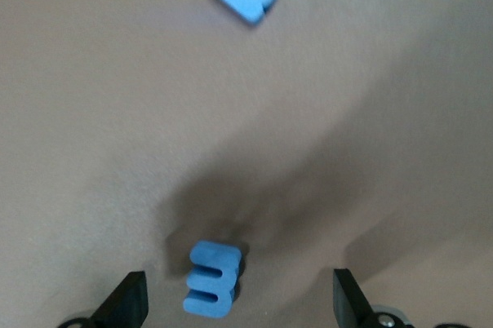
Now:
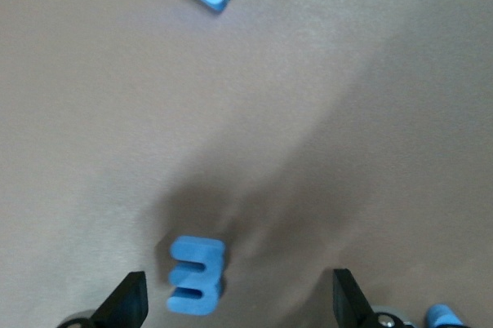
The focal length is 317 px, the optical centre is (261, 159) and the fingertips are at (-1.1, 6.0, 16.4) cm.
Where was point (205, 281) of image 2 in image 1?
[221, 286]
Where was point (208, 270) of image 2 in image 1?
[225, 276]
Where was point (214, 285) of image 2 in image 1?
[229, 291]
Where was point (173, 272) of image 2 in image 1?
[190, 274]
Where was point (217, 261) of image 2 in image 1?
[234, 268]
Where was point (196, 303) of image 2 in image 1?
[211, 306]
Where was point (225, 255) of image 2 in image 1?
[241, 263]
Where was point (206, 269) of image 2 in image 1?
[223, 275]
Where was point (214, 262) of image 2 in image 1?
[230, 269]
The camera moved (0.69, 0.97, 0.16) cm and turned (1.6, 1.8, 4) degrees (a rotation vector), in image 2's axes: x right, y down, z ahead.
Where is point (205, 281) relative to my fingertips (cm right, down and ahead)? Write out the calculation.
Match in image 1: (221, 286)
Lens distortion: small
Corrected for the turn = (221, 286) rotated by (-1.6, -1.8, -4) degrees = (220, 300)
Disparity in y = 300 - 281 = 19 px
Pixels from centre = 300 - 159 = 141 px
Depth = (focal length * move down - pixels from centre * move ahead) / disparity = (317 * 0.97 - 141 * 0.16) / 19 = (307.49 - 22.56) / 19 = 284.93 / 19 = 15.0 cm
Right of the camera = (x - centre x) * depth / focal length = (205 - 261) * 15.0 / 317 = -2.6 cm
Down from the camera = (y - centre y) * depth / focal length = (281 - 159) * 15.0 / 317 = 5.8 cm
From the fingertips = (right, down, depth) - fingertips = (-2.6, 5.8, 15.0) - (-1.1, 6.0, 16.4) = (-1.5, -0.2, -1.4) cm
Between the fingers? yes
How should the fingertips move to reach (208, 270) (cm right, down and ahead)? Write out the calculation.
Match in image 1: (225, 276)
Lens distortion: small
Corrected for the turn = (225, 276) rotated by (-1.6, -1.8, -4) degrees = (223, 289)
Disparity in y = 289 - 270 = 19 px
Pixels from centre = 289 - 159 = 130 px
Depth = (focal length * move down - pixels from centre * move ahead) / disparity = (317 * 0.97 - 130 * 0.16) / 19 = (307.49 - 20.8) / 19 = 286.69 / 19 = 15.1 cm
Right of the camera = (x - centre x) * depth / focal length = (208 - 261) * 15.1 / 317 = -2.5 cm
Down from the camera = (y - centre y) * depth / focal length = (270 - 159) * 15.1 / 317 = 5.3 cm
From the fingertips = (right, down, depth) - fingertips = (-2.5, 5.3, 15.1) - (-1.1, 6.0, 16.4) = (-1.4, -0.7, -1.3) cm
Between the fingers? yes
